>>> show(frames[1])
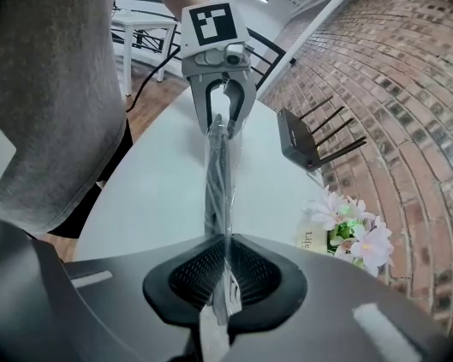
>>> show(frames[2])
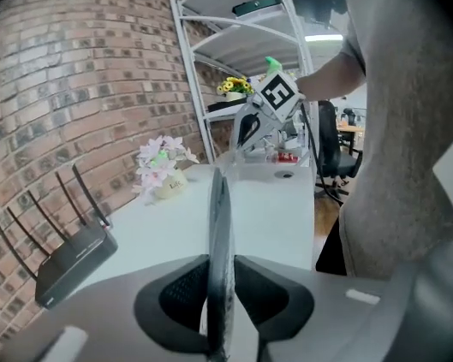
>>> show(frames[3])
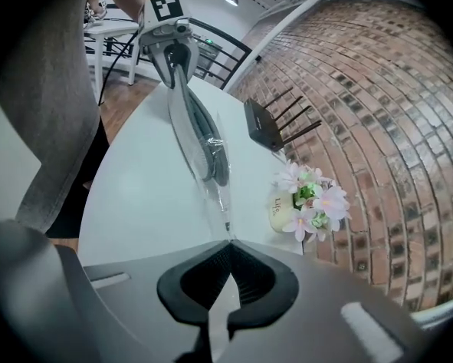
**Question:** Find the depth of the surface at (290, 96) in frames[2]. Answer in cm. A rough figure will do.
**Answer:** 20 cm.

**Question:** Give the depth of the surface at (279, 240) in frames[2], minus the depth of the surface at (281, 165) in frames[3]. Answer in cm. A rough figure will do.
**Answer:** -26 cm.

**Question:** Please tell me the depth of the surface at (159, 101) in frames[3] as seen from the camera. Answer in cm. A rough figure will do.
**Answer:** 25 cm.

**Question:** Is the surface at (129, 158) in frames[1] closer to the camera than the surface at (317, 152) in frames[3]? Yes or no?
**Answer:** Yes.

